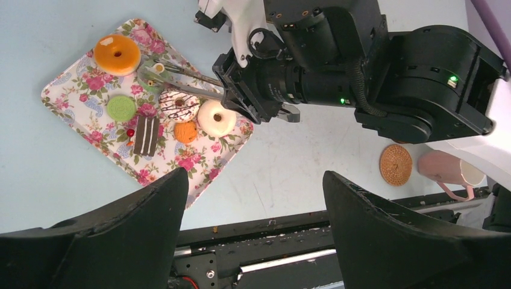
Operator: If you packed items into a bag while scanning the picture left to right, would the green disc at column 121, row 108 go in after the white doughnut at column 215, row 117?
a. yes
b. no
Robot: b
Operator: If the photo were rotated 180 degrees, would the white doughnut be to the left or right of the green disc?
a. right
b. left
Robot: b
